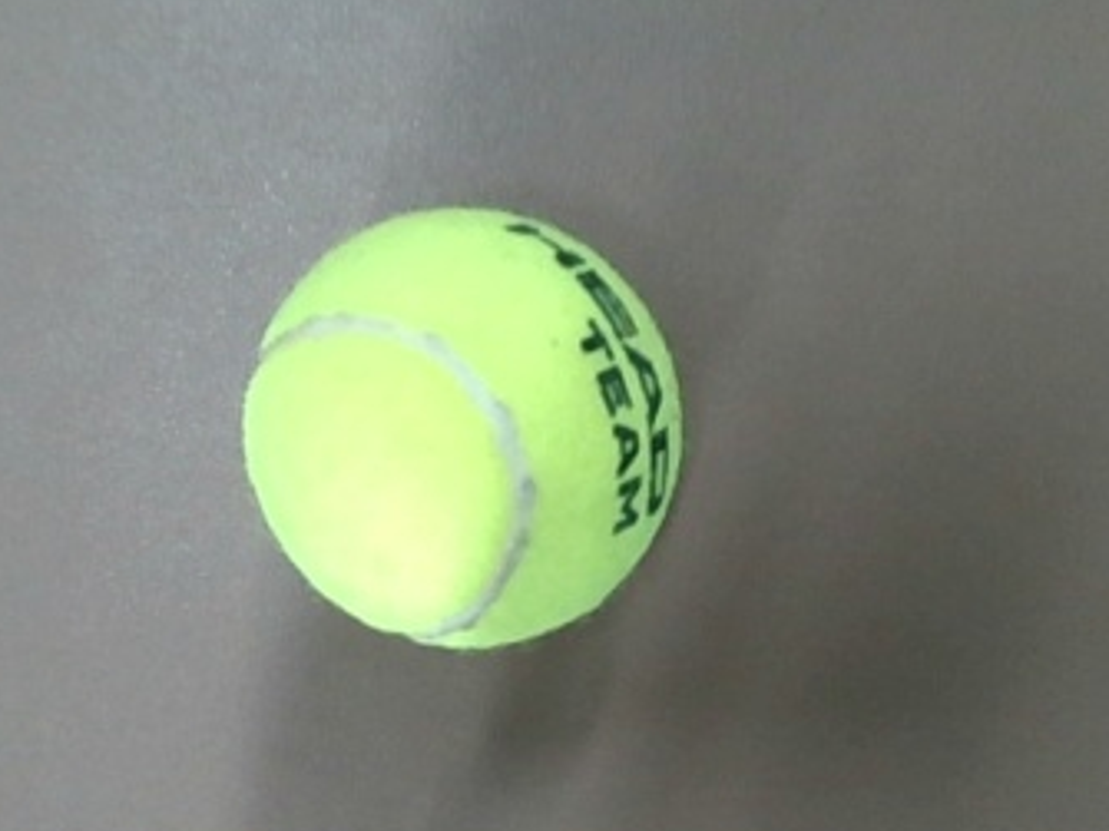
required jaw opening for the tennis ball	64 mm.
